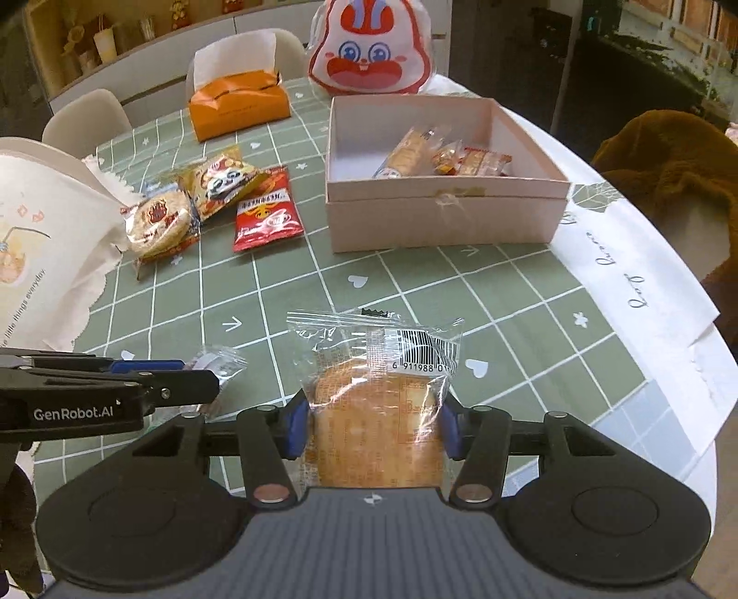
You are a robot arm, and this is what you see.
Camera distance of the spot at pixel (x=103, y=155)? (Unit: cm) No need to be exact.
The camera is 45 cm from the spot at pixel (x=103, y=155).

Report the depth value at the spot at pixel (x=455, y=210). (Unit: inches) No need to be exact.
Roughly 10 in.

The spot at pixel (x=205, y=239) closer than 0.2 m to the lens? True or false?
false

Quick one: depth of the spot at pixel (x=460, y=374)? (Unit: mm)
That's 215 mm.

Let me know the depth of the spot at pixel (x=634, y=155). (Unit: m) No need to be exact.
About 0.51 m.

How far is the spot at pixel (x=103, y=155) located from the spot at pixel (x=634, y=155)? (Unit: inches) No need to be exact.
I get 42 in.

